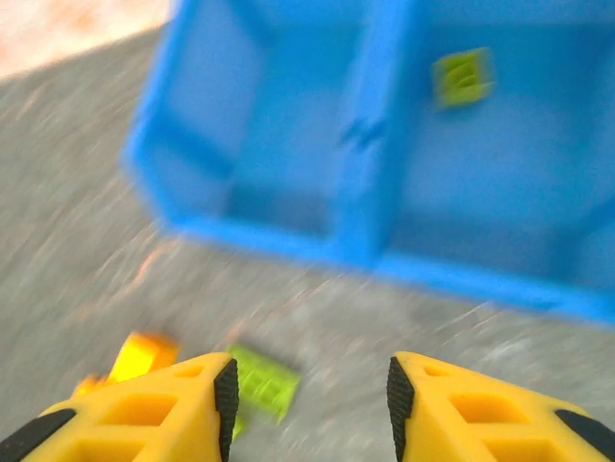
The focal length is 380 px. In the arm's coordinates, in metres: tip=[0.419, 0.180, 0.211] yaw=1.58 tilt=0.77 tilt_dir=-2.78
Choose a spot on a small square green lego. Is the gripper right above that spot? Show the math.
Small square green lego: at (462, 77)
Going straight down, the gripper lands at: (397, 340)
Gap right in the image ≈ 0.063 m
Gap up in the image ≈ 0.193 m
Image right, in the arm's axes = (cos(yaw), sin(yaw)) = (cos(1.58), sin(1.58)) = (-0.009, 1.000)
Image up, in the arm's axes = (-sin(yaw), cos(yaw)) = (-1.000, -0.009)
Move = gap right × image right + gap up × image up = 0.063 × (-0.009, 1.000) + 0.193 × (-1.000, -0.009) = (-0.194, 0.061) m
Target = tip + move = (0.419, 0.180) + (-0.194, 0.061) = (0.225, 0.241) m
Length of the move = √((-0.194)² + 0.061²) = 0.203 m
Lined up (within 0.02 m)? 0.203 ≥ 0.02, so no
